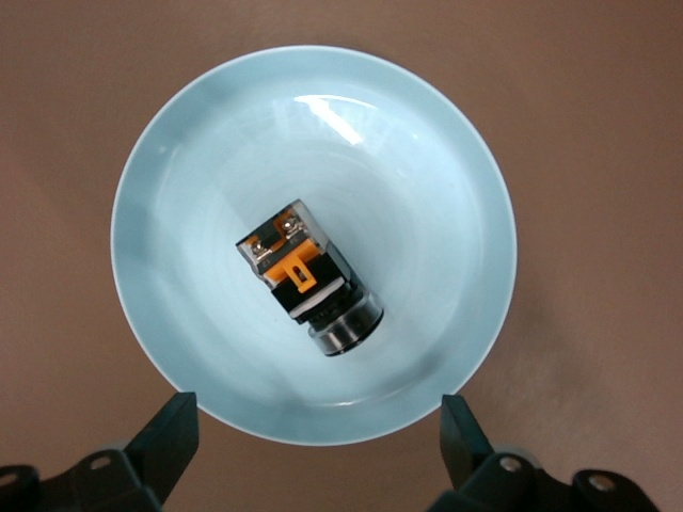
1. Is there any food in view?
No, there is no food in view.
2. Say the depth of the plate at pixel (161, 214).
7.9 inches.
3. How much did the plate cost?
Can't tell from the photo.
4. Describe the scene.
A round, pale blue dish sits on a plain brown surface, seen from above. Inside it lies a small black and orange electrical part with a metallic ring at one end. Two dark gripper fingers reach in from the bottom corners.
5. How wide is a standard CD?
A standard CD is 12 centimetres across.
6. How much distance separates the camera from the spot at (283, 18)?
7.3 inches.
